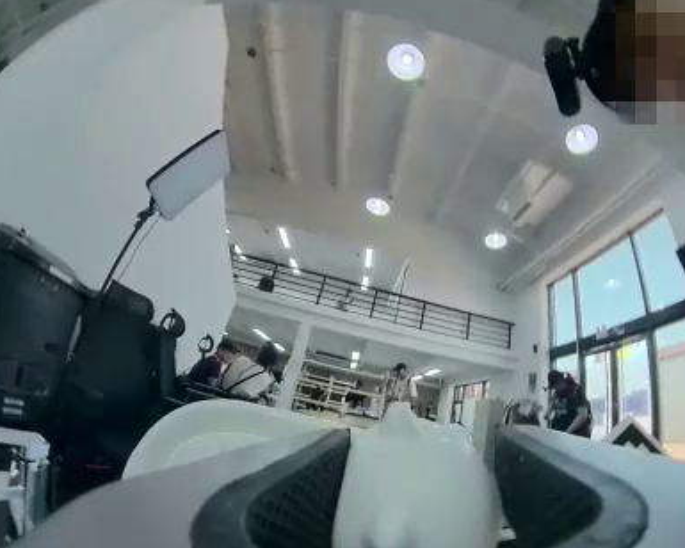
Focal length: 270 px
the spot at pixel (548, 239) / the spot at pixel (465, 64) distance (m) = 4.20
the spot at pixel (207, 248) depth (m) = 3.24
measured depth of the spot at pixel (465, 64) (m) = 3.50
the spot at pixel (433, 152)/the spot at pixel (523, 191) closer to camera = spot at pixel (523, 191)
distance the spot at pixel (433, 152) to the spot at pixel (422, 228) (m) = 2.20
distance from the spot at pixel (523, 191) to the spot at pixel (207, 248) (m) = 5.39
